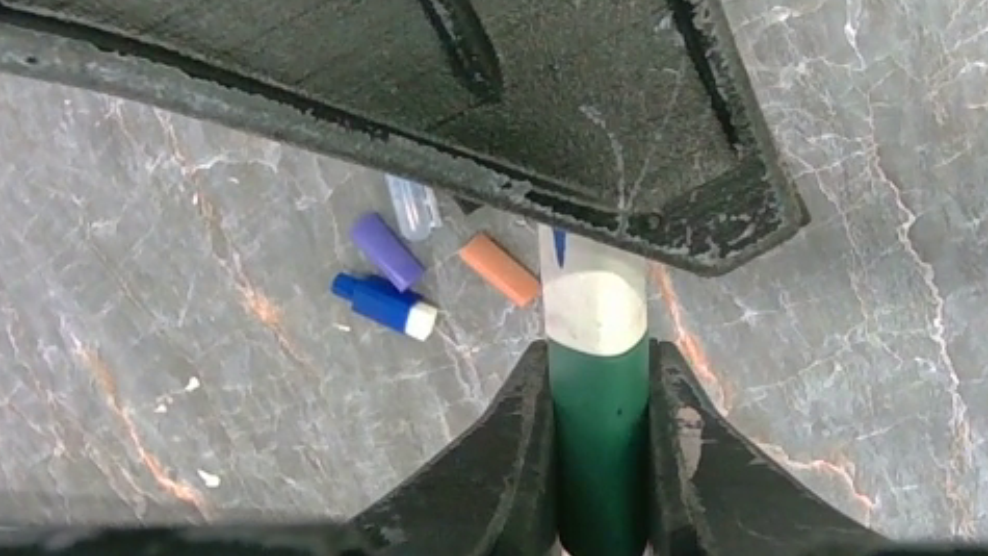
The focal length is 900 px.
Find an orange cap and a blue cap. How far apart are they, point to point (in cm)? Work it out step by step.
Orange cap: pixel (483, 257), depth ~ 32.1 cm
Blue cap: pixel (379, 300), depth ~ 33.7 cm
Offset in the image plane ~ 4.5 cm
Depth offset = 33.7 - 32.1 = 1.6 cm
Total distance = sqrt(offset in the image plane**2 + depth offset**2) = sqrt(4.5**2 + 1.6**2) = 4.8 cm
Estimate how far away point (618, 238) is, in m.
0.10
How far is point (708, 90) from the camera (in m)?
0.09
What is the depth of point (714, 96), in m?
0.10
